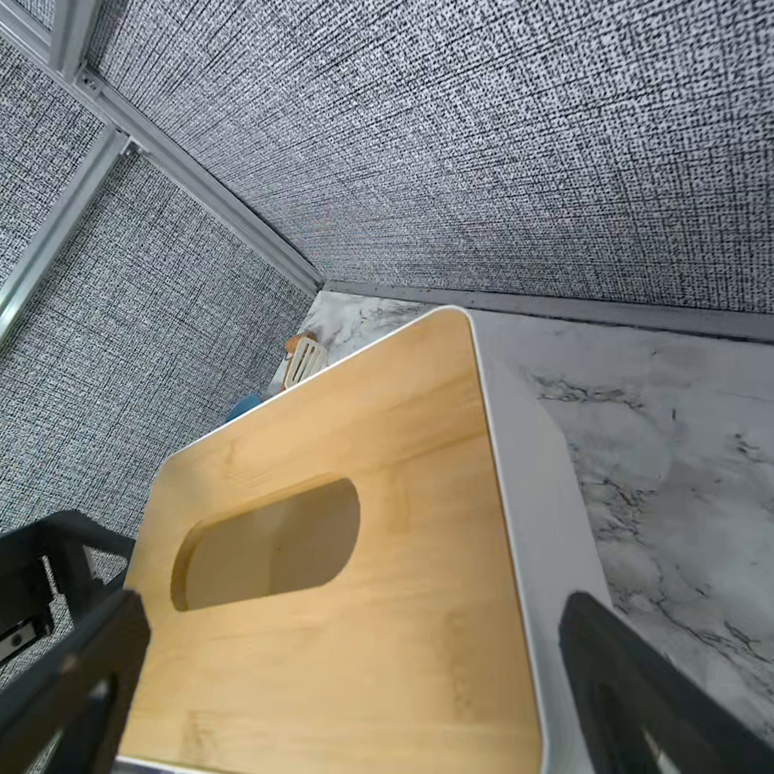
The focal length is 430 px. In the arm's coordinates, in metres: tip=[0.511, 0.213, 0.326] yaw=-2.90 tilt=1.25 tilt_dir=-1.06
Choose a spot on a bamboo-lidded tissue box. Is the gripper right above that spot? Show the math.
Bamboo-lidded tissue box: pixel (364, 552)
Where the gripper would land: (409, 638)
Error right in the picture: about -0.015 m
Error up in the picture: about 0.022 m
Picture right, in the arm's axes = (cos(yaw), sin(yaw)) = (cos(-2.90), sin(-2.90)) = (-0.971, -0.239)
Picture up, in the arm's axes = (-sin(yaw), cos(yaw)) = (0.239, -0.971)
Move = error right * picture right + error up * picture up = -0.015 * (-0.971, -0.239) + 0.022 * (0.239, -0.971) = (0.020, -0.018) m
Goal = tip + move = (0.511, 0.213) + (0.020, -0.018) = (0.531, 0.195) m
Length of the move = sqrt(0.020^2 + (-0.018)^2) = 0.027 m
Lined up (within 0.02 m)? 0.027 >= 0.02, so no
